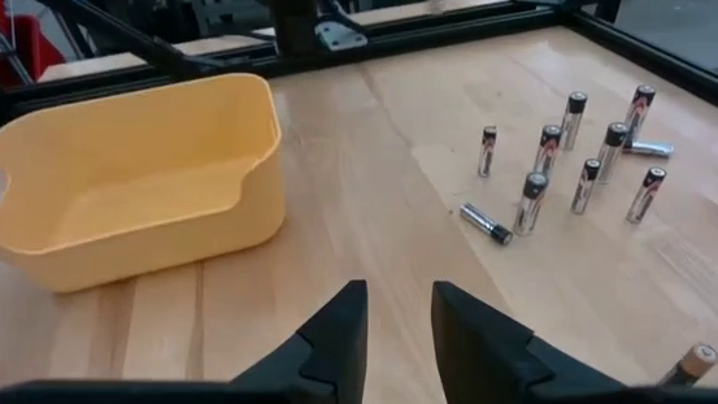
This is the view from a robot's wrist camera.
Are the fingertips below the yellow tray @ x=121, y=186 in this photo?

Yes.

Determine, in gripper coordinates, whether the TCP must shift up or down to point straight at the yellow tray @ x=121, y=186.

You'd move down.

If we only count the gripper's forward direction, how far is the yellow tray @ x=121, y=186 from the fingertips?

Approximately 26.7 cm.

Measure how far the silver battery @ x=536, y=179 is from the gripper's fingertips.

Approximately 19.4 cm.

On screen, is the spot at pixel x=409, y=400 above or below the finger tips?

The spot at pixel x=409, y=400 appears below the finger tips in the photo.

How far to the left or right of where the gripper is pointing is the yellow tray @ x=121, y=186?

My estimate is 22.7 cm left.

